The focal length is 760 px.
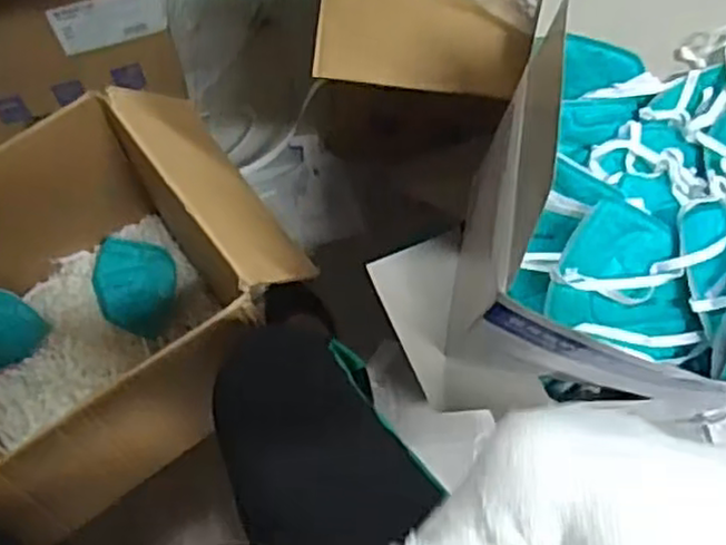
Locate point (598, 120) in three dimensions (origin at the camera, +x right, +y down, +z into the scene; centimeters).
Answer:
(18.2, -11.8, 60.1)

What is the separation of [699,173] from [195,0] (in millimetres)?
949

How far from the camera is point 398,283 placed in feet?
2.384

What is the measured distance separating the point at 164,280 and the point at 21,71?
1.176ft

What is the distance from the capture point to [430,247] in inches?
29.21

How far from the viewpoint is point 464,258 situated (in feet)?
2.420

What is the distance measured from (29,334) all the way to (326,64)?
0.581 m

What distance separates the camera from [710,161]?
59.3 centimetres

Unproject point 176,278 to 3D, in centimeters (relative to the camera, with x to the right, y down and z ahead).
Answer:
(-24.5, 0.7, 99.0)

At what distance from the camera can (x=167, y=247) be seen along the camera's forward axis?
1.029 m

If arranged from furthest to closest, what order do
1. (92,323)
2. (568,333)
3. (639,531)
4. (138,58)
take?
(138,58) > (92,323) > (568,333) > (639,531)

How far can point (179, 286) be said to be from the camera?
101.0 cm

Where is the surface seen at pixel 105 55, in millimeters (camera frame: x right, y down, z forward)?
(-360, -303, 1043)

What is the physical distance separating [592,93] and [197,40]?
821 mm

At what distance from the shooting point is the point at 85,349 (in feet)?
3.187

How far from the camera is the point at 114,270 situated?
97.7 centimetres

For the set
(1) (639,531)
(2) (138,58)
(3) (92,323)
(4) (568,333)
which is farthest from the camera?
(2) (138,58)

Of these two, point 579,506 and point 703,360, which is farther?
point 703,360

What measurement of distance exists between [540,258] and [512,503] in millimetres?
354

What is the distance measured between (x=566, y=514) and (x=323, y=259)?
2.774ft

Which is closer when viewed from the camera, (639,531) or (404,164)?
(639,531)

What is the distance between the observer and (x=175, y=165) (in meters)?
0.768

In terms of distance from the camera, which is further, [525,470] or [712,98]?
[712,98]
